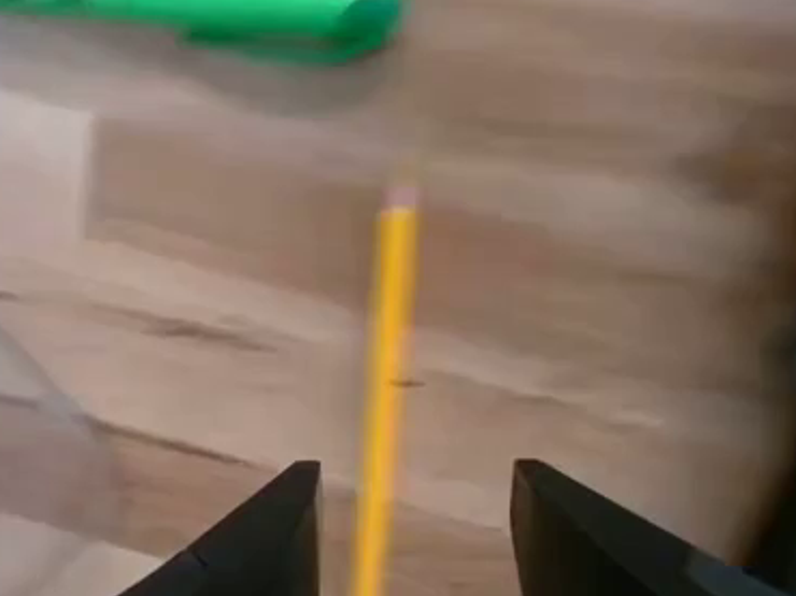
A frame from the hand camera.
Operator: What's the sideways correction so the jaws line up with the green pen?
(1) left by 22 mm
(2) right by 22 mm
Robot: (1)
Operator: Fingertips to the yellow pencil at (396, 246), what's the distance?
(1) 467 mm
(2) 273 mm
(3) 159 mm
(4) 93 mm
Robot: (4)
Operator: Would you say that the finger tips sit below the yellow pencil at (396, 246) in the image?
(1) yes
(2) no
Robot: (1)
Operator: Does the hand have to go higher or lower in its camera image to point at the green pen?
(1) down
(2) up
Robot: (2)
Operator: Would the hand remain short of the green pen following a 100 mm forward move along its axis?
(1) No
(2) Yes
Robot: (1)
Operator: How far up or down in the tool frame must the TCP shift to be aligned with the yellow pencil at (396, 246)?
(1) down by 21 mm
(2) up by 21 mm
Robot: (2)
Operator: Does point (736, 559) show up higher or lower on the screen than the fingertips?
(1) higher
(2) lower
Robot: (2)
